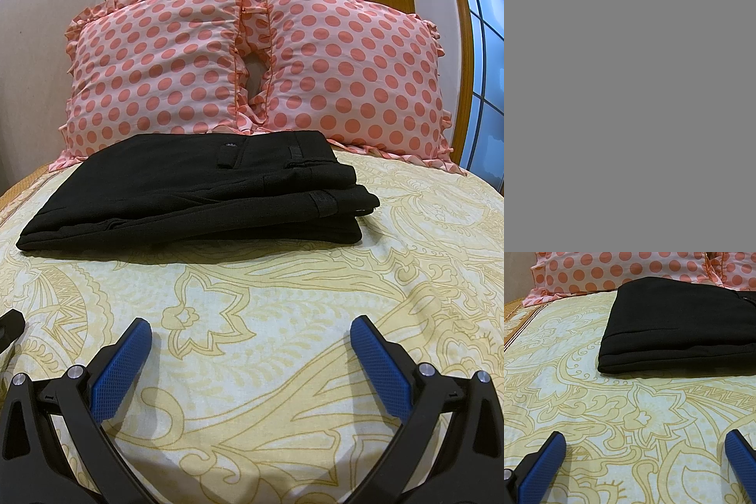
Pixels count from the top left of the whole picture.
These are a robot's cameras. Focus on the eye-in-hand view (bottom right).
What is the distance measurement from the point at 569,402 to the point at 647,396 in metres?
0.063

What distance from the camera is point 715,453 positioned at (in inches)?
4.08

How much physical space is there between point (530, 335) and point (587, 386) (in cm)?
16.3

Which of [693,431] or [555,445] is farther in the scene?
[693,431]

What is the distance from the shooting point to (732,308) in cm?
23.1

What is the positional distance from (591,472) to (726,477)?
7.9 cm

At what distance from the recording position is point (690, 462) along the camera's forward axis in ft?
0.335

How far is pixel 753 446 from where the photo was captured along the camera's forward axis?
0.329ft

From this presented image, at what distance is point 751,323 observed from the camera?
0.194 meters

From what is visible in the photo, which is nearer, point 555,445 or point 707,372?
point 555,445

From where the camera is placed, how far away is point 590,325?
25.7cm

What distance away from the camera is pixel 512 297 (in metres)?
0.499

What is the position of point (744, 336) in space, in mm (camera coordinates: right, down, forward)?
(108, -41, 158)

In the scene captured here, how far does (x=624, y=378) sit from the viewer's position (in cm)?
16.7

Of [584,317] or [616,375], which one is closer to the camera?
[616,375]

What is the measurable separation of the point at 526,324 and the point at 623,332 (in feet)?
0.691

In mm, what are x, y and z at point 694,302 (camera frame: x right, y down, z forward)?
(88, -107, 246)
